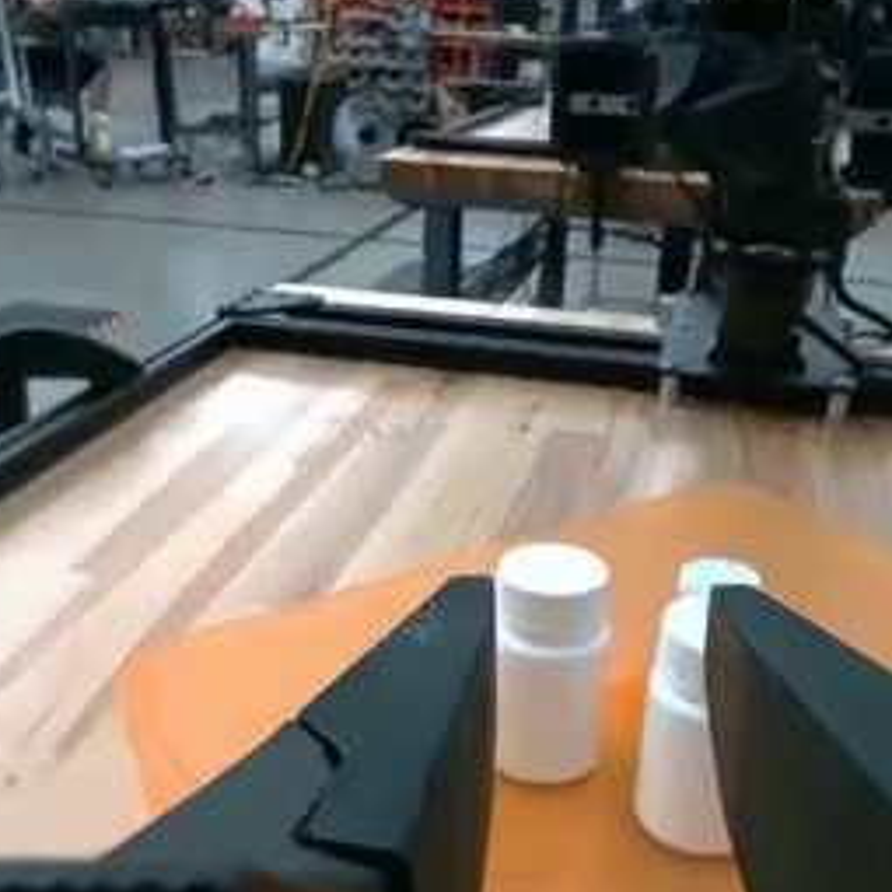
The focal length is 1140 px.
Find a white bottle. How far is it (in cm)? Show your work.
Position in the image: (554, 578)
Edge pixels: (552, 543), (552, 781)
Span in pixels = 781 - 543 = 238 px
Real span ≈ 7.9 cm
Depth = focal length · real span / span in pixels = 1140 · 7.9 / 238 = 37.8 cm
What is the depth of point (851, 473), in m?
0.648
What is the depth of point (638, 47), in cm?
57.4
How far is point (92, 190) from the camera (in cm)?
512.6
